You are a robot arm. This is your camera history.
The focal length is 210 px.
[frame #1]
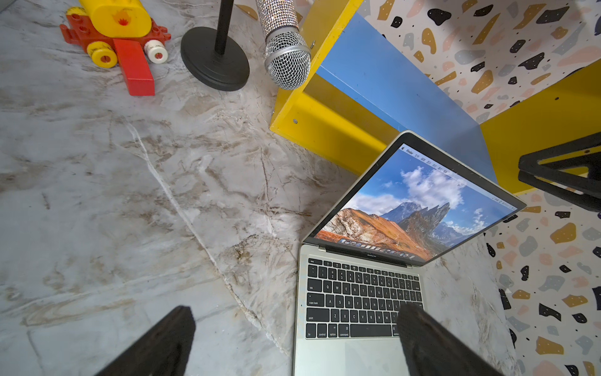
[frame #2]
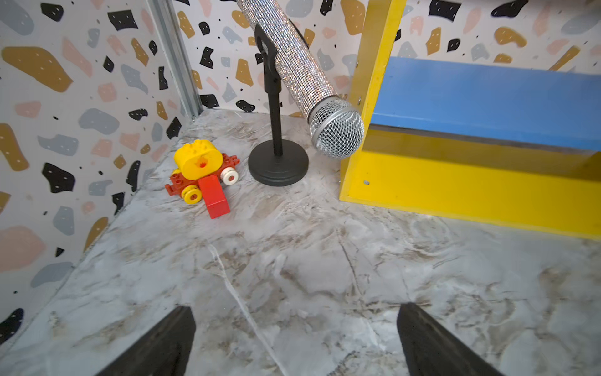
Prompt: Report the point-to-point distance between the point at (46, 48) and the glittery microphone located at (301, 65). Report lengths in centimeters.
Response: Straight line: 33 cm.

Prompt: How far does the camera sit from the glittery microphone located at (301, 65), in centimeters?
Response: About 20 cm.

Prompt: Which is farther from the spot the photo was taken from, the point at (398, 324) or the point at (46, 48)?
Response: The point at (46, 48) is further.

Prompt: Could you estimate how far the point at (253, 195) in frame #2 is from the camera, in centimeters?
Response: 35 cm from the camera.

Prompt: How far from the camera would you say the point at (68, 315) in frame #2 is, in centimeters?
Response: I'd say 23 cm.

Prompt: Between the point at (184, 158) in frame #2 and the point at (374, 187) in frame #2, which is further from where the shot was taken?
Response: That would be the point at (374, 187) in frame #2.

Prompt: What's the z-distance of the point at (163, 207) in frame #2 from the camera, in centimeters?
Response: Its depth is about 33 cm.

